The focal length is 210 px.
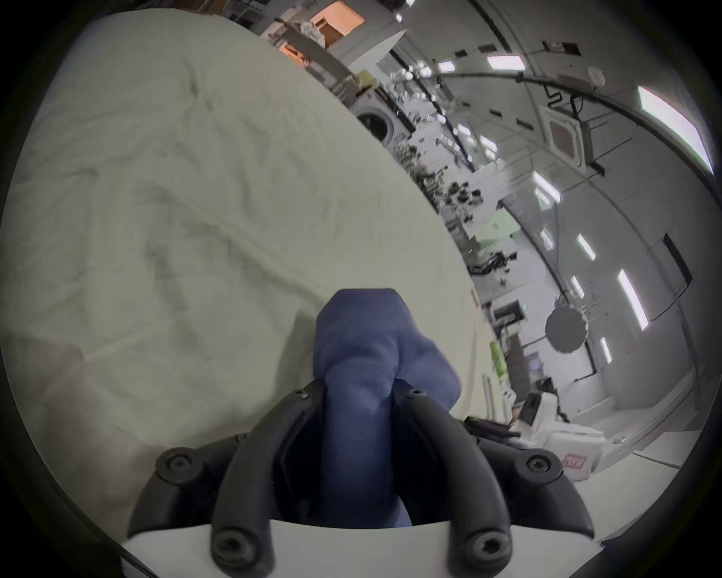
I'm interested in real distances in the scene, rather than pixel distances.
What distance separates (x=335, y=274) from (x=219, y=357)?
0.109 meters

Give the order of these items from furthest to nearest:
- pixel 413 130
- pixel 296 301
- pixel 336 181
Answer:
pixel 413 130, pixel 336 181, pixel 296 301

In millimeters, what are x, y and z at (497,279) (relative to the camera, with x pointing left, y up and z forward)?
(-3246, 246, 4430)

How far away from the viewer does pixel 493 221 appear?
16.688 ft

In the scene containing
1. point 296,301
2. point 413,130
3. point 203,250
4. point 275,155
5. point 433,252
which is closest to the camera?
point 203,250

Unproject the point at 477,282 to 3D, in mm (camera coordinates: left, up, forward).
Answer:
(-2769, 165, 4631)

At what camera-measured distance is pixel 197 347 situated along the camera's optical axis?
70 millimetres

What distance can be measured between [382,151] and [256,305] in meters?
0.840

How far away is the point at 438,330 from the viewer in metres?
0.318

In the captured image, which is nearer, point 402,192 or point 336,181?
point 336,181

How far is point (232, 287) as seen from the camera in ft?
0.313

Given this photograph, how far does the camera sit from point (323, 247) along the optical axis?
17.0 cm

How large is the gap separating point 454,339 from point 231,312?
1.258 feet

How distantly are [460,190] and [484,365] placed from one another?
18.984 ft

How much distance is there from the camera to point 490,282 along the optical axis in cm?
450.8

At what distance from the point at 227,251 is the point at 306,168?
14.6 cm

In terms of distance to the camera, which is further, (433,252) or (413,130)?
(413,130)

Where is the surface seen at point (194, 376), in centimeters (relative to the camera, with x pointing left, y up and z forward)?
(6.8, -3.6, 6.5)

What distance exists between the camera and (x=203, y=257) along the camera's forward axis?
8.6cm

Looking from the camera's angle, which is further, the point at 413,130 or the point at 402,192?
the point at 413,130

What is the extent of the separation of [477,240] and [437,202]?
148.1 cm

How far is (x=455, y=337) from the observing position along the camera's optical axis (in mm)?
393

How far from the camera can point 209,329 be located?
7.8 cm
